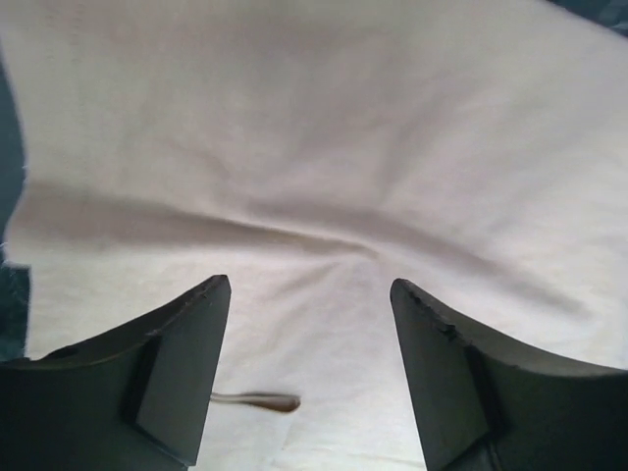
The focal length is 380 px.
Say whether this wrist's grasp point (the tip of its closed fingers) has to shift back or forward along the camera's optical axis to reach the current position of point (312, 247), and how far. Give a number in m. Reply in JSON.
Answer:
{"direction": "forward", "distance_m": 0.045}

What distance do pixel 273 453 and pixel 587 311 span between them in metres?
0.26

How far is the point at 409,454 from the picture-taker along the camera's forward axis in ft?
1.10

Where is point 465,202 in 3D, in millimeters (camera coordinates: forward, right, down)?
(186, 73, -18)

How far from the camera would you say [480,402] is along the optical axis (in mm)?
73

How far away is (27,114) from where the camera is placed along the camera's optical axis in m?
0.14

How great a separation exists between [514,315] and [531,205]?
3.26 inches

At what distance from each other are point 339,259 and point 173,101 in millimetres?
107

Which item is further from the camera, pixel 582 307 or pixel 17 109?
pixel 582 307

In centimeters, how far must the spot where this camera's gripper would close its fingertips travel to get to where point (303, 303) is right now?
7.0

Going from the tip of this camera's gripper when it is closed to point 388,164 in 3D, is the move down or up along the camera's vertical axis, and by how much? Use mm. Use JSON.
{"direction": "up", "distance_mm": 53}

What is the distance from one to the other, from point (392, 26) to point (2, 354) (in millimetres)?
267

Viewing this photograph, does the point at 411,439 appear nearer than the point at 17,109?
No

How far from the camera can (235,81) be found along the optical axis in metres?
0.14

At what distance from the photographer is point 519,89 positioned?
0.512 feet

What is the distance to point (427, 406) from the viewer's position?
10.8cm

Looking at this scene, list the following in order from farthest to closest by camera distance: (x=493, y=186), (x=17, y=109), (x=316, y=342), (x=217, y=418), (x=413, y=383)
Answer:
(x=217, y=418) → (x=316, y=342) → (x=493, y=186) → (x=17, y=109) → (x=413, y=383)

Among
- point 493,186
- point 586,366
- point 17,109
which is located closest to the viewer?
point 586,366

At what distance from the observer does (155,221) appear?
17.8 centimetres

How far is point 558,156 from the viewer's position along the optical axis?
0.18m

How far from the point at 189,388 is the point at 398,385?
0.20 meters

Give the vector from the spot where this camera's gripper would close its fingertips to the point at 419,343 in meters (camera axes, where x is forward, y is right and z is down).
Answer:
(-0.033, 0.034, 0.013)

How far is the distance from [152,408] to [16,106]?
0.13 metres

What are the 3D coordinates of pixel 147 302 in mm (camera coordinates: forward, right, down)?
(207, -91, 35)

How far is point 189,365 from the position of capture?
0.11 m

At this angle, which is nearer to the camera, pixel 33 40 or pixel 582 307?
pixel 33 40

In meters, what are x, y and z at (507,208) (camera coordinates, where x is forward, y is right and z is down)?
(0.190, 0.096, -0.015)
